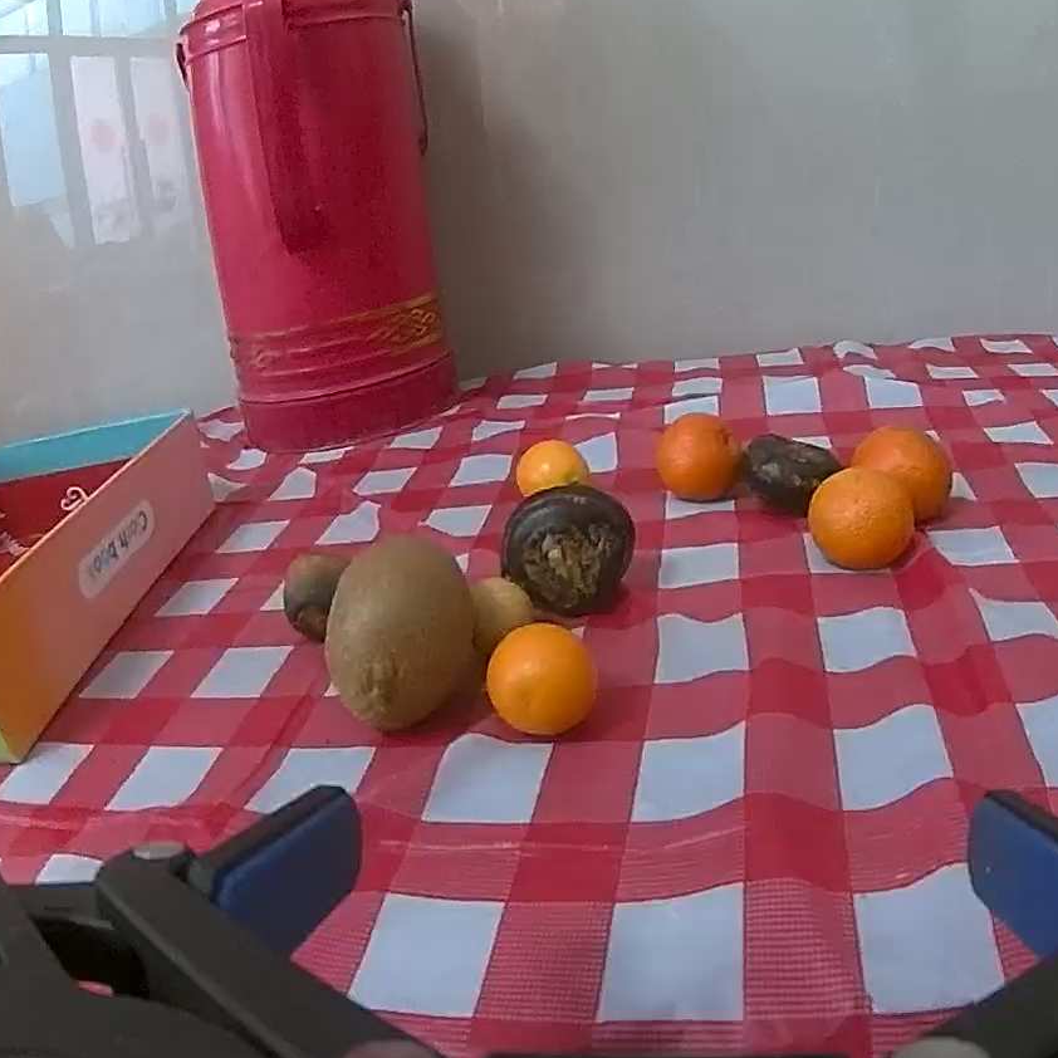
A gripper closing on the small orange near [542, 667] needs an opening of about 0.03 m.
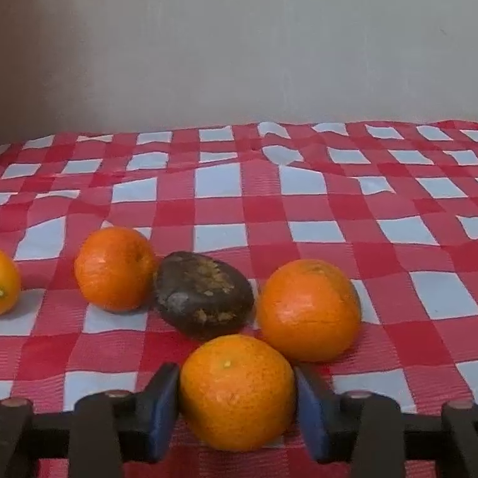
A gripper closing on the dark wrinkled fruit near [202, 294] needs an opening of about 0.04 m.
